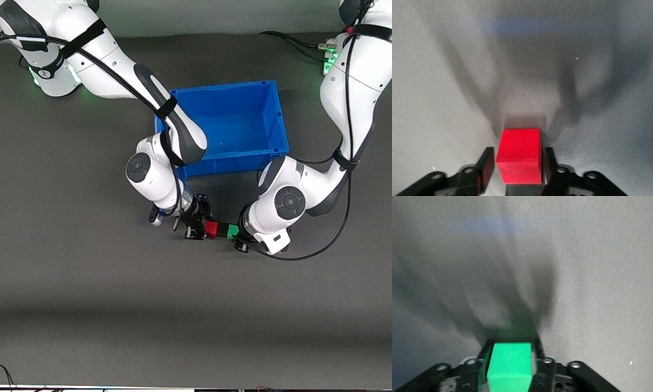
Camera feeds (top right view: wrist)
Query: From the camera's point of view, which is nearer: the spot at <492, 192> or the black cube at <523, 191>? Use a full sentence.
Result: From the camera's viewpoint, the closer of the spot at <492, 192> and the black cube at <523, 191> is the black cube at <523, 191>.
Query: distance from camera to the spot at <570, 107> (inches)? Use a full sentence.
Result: The z-distance from the camera to the spot at <570, 107> is 5.4 in.
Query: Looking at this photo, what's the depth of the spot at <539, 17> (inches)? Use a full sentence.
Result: From the lens, the spot at <539, 17> is about 3.9 in away.
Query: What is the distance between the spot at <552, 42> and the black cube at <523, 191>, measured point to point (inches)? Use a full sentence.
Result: A string stretched from the spot at <552, 42> to the black cube at <523, 191> would measure 6.4 in.
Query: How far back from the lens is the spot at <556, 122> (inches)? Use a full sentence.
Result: The range from the camera to the spot at <556, 122> is 5.8 in.
